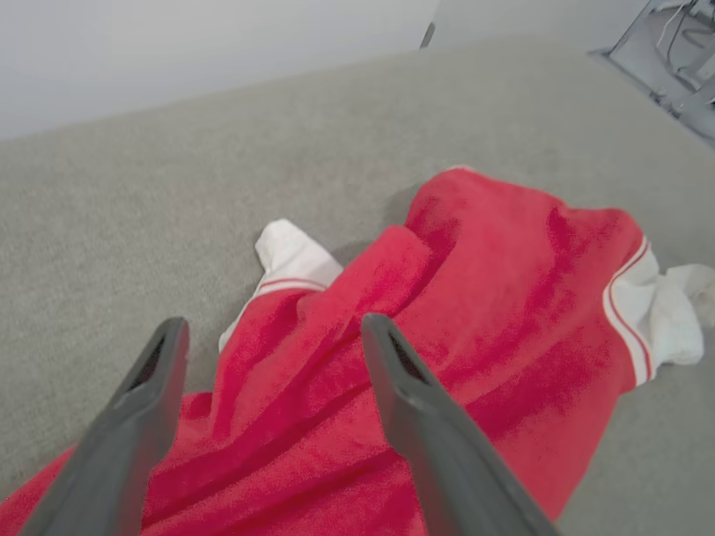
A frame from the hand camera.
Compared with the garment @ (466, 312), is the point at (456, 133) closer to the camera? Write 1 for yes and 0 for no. 0
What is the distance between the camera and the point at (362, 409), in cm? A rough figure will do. 20 cm
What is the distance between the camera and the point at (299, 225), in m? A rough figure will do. 0.29 m
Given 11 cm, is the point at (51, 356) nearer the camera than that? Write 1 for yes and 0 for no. 0
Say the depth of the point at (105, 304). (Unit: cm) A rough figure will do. 22 cm
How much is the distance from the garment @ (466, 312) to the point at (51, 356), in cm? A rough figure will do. 22 cm
